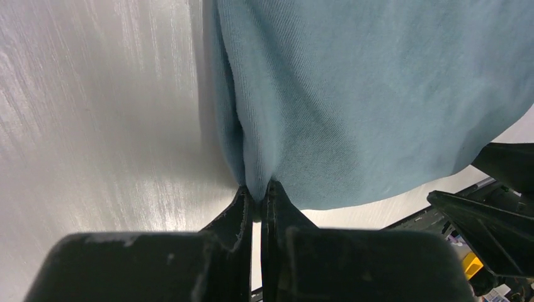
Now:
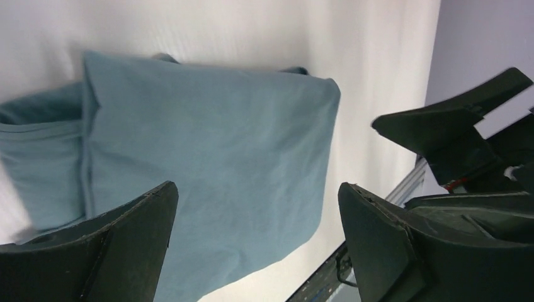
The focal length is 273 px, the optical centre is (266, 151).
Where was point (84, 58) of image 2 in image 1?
out of view
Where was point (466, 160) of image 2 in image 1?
moved
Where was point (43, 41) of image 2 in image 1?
out of view
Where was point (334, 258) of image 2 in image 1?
[456, 199]
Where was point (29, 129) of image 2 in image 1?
out of view
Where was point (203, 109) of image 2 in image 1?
out of view
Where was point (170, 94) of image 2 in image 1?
out of view
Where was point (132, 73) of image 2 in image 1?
out of view
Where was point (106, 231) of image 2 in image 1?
on the gripper
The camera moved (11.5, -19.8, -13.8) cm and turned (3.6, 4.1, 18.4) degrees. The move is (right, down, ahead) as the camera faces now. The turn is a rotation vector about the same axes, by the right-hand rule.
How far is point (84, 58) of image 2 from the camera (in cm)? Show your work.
Same point in image 1: out of view, so can't triangulate
Estimated depth ≈ 15.9 cm
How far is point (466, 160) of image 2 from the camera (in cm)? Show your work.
Same point in image 1: it moved, so can't triangulate
Estimated depth ≈ 23.6 cm
